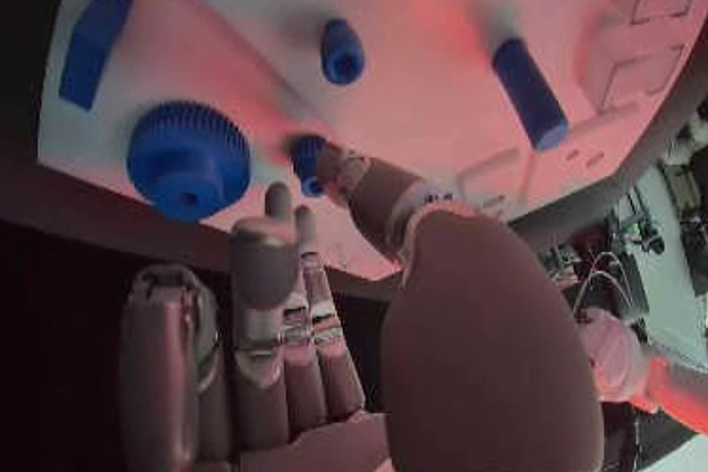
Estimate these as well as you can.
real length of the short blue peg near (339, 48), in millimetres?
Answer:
18 mm
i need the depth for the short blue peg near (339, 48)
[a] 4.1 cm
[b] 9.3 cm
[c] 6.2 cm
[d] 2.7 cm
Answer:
[c]
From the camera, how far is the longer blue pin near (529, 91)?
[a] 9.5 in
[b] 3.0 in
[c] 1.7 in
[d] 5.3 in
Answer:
[b]
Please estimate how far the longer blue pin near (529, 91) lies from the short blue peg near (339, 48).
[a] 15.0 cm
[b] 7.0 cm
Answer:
[b]
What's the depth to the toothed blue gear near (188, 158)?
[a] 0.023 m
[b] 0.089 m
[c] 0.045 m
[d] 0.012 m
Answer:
[b]
